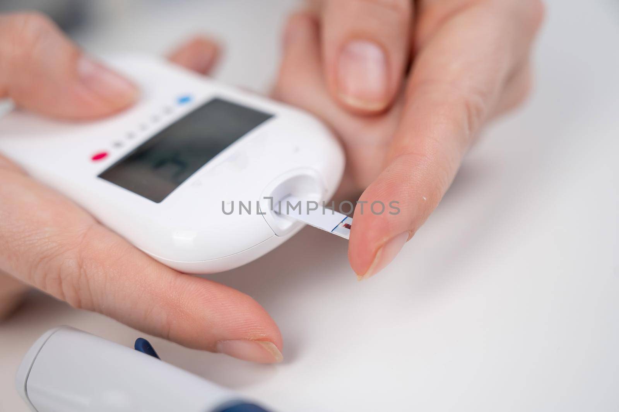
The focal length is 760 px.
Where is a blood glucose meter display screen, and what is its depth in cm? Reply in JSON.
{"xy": [183, 149], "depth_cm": 17.5}
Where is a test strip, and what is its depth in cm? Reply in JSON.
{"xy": [315, 215], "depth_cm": 15.9}
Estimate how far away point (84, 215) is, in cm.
16.5
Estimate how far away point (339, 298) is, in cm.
16.5
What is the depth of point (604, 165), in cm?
19.0
